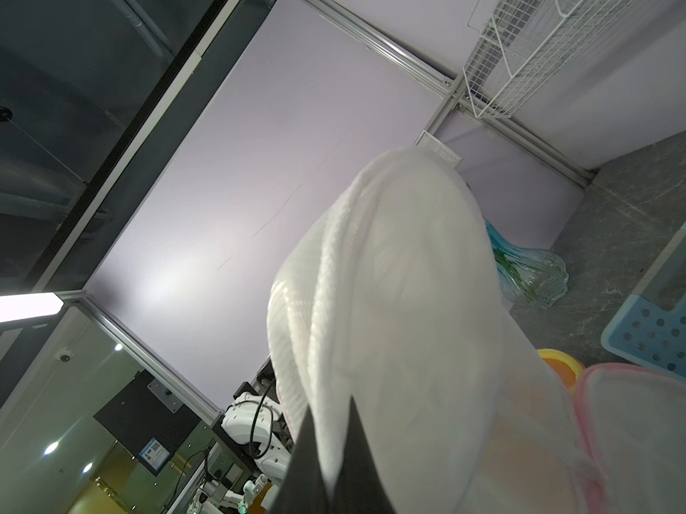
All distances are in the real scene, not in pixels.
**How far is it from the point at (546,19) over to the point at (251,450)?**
Around 780 mm.

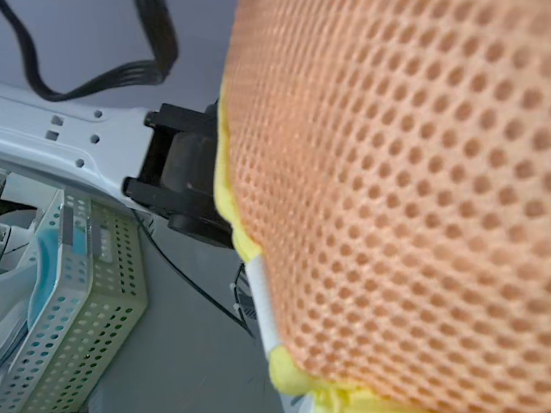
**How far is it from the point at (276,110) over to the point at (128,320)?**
Around 522 mm.

